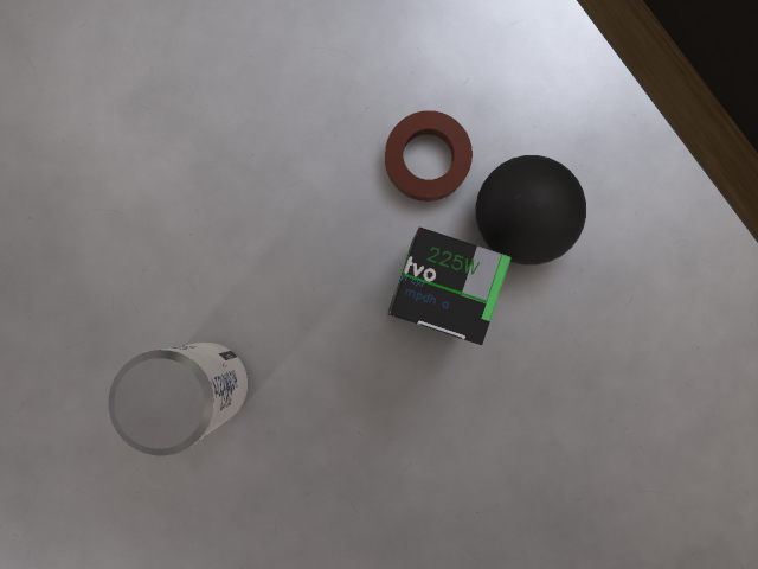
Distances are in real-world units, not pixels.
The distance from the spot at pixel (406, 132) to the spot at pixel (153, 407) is 23.6 centimeters.
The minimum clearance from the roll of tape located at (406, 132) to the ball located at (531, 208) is 1.3 centimeters.
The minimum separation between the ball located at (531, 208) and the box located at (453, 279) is 1.0 centimeters.
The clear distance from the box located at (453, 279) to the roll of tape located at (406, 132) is 3.0 centimeters.
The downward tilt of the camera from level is 88°.
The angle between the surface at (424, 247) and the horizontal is 0°.
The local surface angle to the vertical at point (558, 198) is 69°.
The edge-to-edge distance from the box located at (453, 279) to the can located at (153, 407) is 9.6 centimeters.
